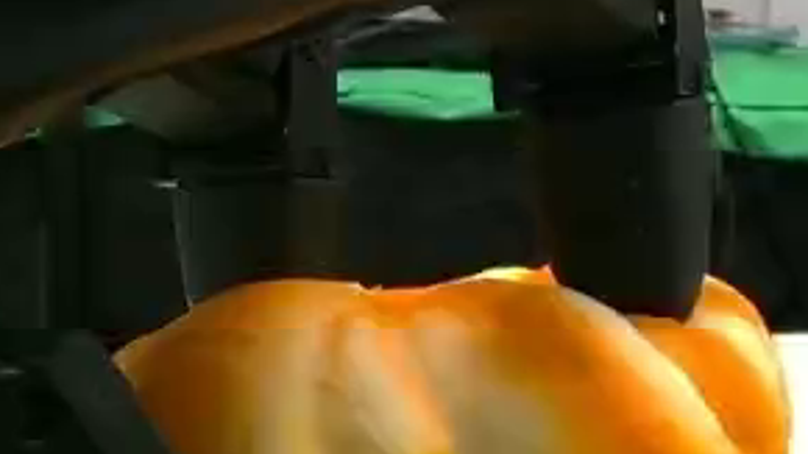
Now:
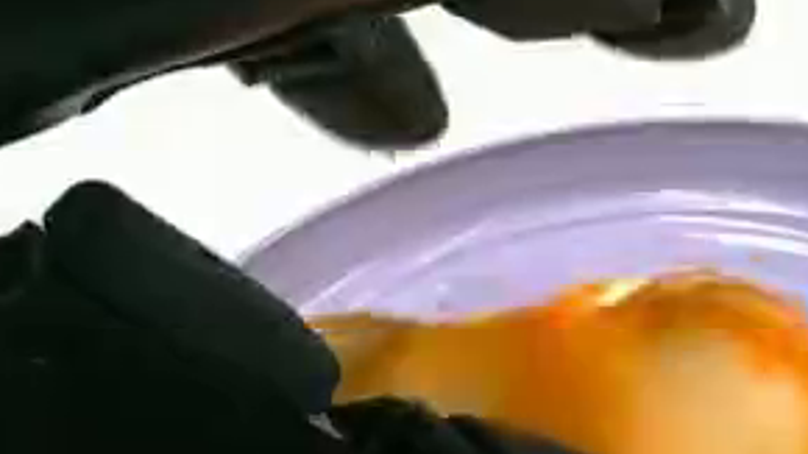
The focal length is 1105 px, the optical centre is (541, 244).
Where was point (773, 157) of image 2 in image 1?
out of view
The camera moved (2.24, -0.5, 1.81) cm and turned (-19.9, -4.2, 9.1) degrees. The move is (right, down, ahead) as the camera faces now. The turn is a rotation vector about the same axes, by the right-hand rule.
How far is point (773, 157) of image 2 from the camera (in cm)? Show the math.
In image 1: out of view, so can't triangulate
Depth ≈ 27.3 cm
